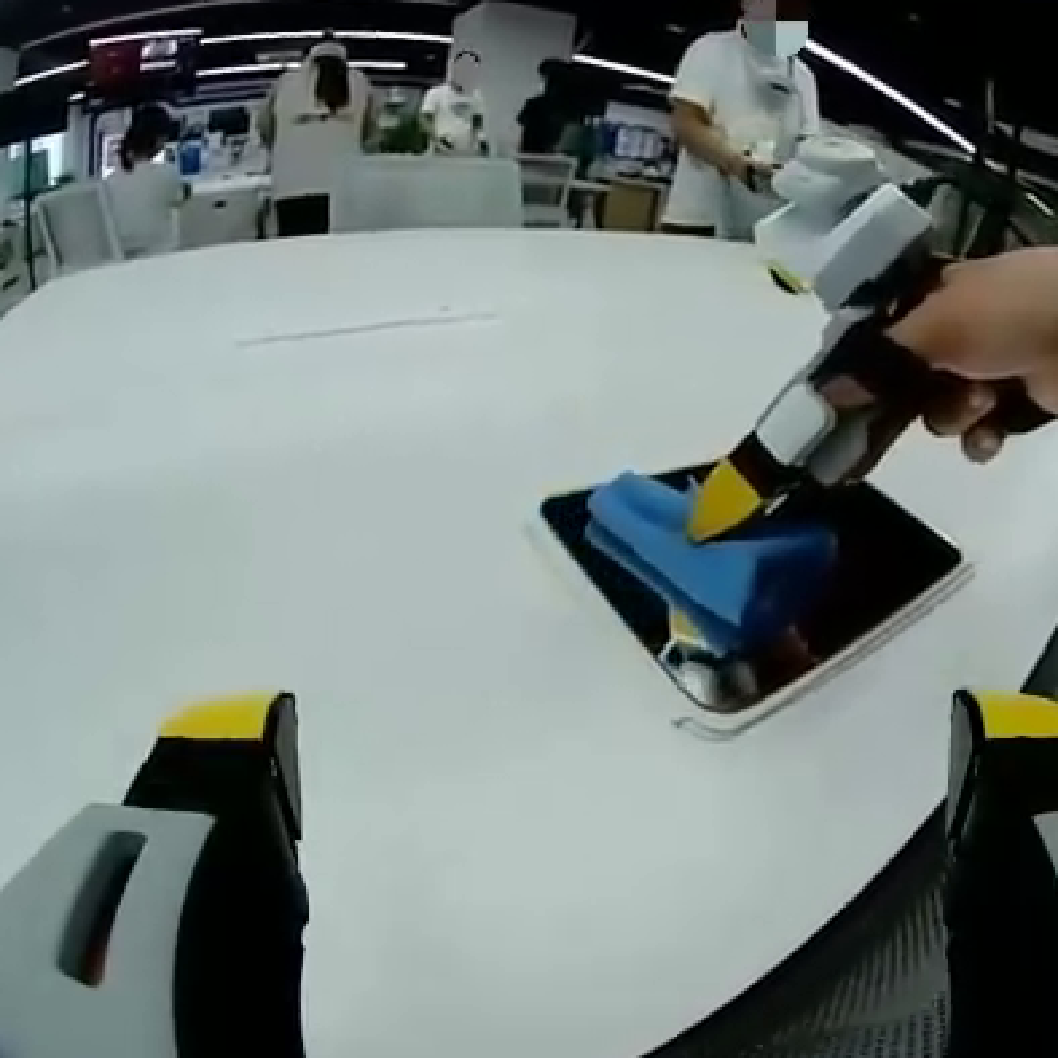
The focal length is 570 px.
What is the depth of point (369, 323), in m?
0.582
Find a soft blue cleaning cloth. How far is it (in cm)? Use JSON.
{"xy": [742, 589], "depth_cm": 24.5}
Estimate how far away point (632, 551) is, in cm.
28.4
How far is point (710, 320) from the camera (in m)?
0.761
